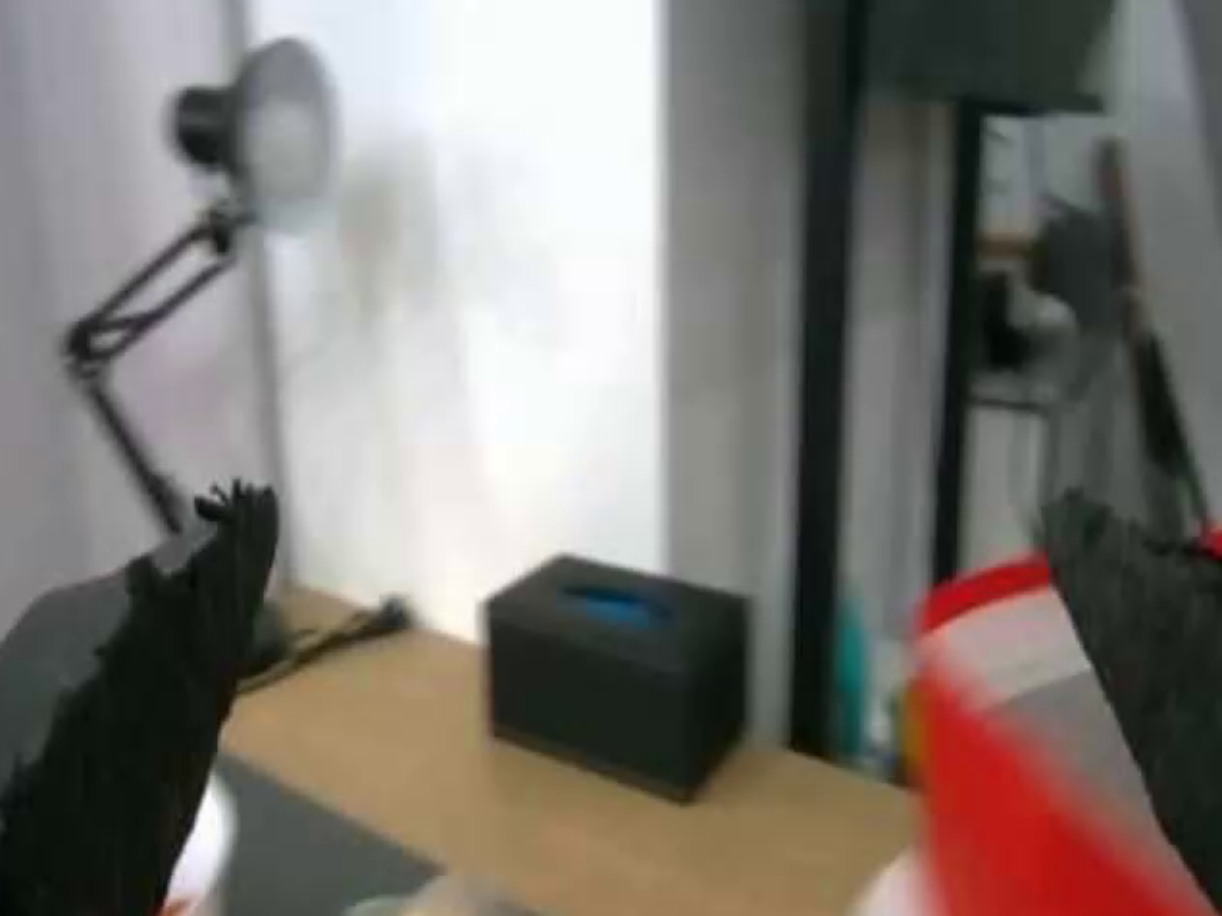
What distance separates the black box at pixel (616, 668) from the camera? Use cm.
About 74.2 centimeters from the camera.
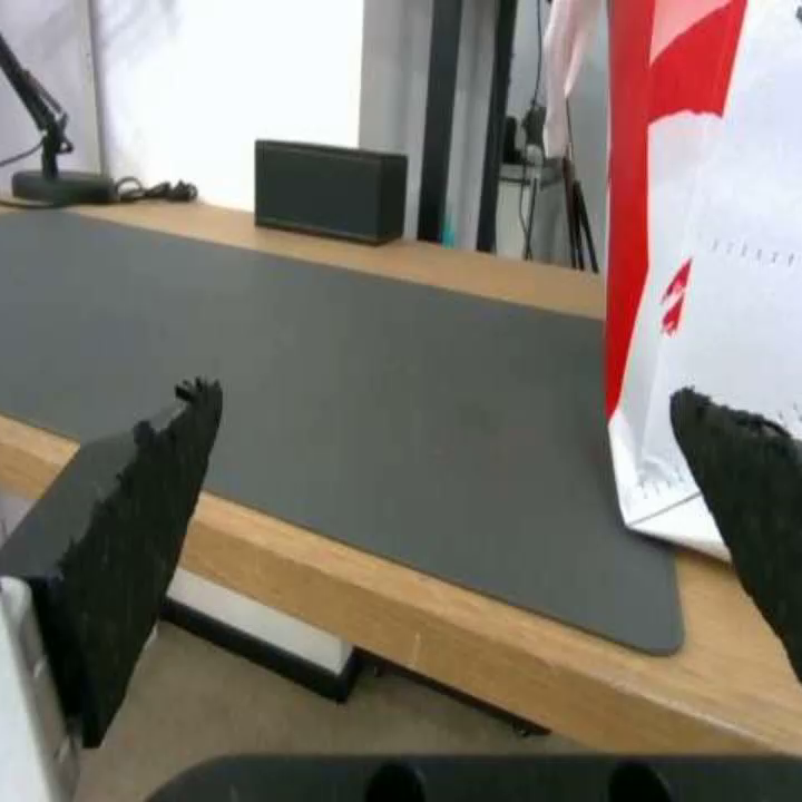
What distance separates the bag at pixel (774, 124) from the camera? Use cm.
About 19.9 centimeters from the camera.
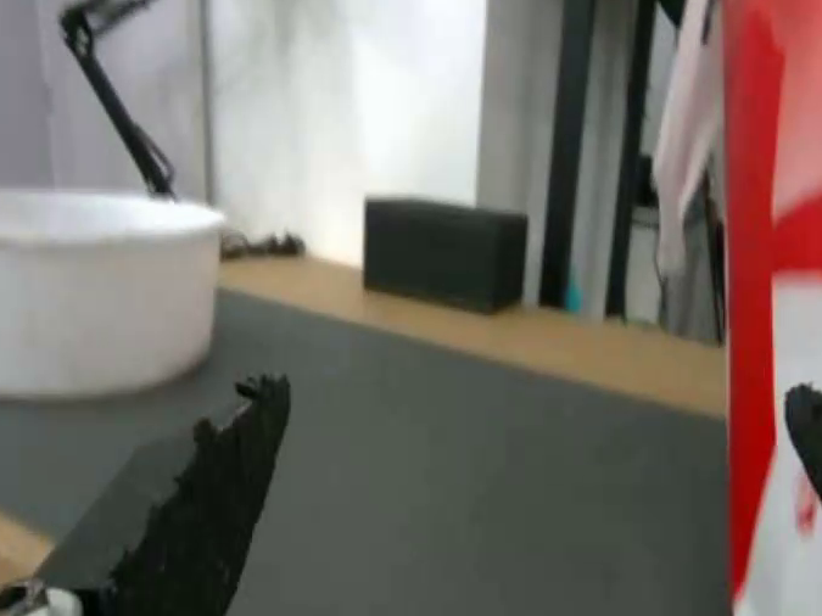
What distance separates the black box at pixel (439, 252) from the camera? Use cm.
About 79.2 centimeters from the camera.
